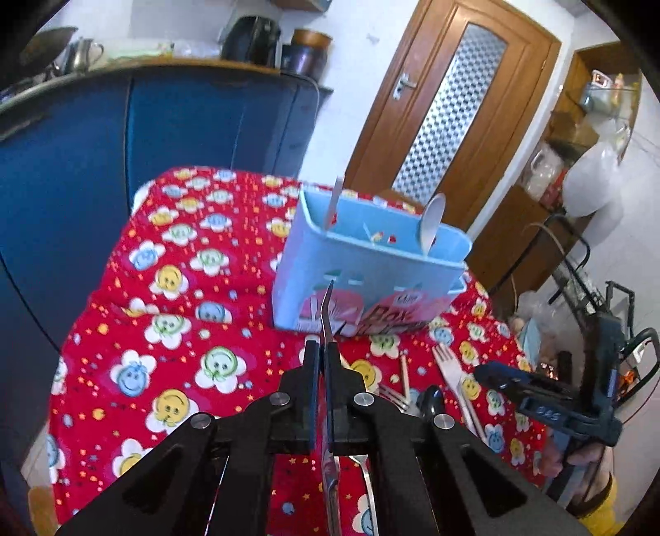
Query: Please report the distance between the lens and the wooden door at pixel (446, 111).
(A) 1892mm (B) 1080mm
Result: B
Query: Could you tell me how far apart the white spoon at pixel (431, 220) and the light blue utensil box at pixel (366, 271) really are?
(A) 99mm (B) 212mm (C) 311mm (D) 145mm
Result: A
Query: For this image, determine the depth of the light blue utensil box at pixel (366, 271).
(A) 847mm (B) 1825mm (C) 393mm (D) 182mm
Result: D
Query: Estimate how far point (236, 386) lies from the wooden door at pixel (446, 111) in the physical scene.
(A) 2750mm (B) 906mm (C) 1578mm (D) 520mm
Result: C
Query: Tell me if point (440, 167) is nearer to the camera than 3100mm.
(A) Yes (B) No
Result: A
